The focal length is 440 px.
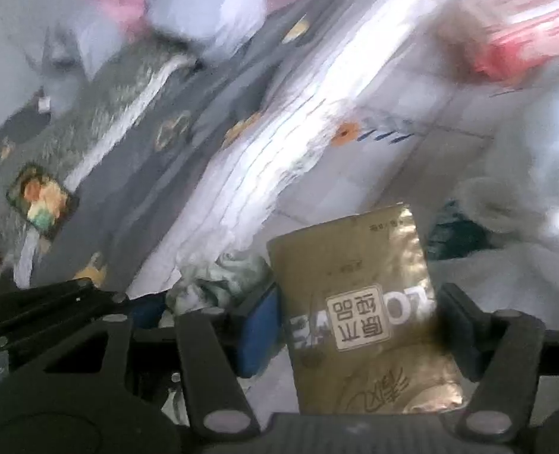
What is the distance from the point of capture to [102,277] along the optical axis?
17.14 inches

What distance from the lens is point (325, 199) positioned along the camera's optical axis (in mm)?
420

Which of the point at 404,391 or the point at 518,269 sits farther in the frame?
the point at 518,269

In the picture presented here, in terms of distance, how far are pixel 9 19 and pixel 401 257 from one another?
114.85 inches

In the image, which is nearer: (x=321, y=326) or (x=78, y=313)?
(x=321, y=326)

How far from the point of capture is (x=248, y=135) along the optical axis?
0.432m

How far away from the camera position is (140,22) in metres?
0.978

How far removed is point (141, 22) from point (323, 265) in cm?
106.2

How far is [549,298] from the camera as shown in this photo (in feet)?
0.604

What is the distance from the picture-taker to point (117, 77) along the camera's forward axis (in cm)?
71.3

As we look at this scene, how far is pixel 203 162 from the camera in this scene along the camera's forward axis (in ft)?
1.440

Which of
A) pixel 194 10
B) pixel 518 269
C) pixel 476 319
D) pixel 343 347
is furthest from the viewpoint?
pixel 194 10

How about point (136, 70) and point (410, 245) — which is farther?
point (136, 70)

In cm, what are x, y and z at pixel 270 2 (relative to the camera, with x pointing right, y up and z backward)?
(-2.6, 37.6, -68.3)

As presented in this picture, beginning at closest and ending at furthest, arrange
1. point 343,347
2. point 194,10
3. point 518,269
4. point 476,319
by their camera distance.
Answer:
point 476,319, point 343,347, point 518,269, point 194,10

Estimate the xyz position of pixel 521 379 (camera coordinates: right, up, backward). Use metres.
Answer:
(0.038, -0.026, -0.062)

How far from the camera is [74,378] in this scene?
0.071 meters

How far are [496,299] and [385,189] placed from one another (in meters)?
0.199

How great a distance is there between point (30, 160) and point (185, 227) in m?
0.468

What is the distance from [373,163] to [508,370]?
0.367 metres

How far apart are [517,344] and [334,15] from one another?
581mm

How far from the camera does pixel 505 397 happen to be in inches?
2.33

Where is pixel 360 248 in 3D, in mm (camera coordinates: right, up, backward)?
(22, -6, -119)
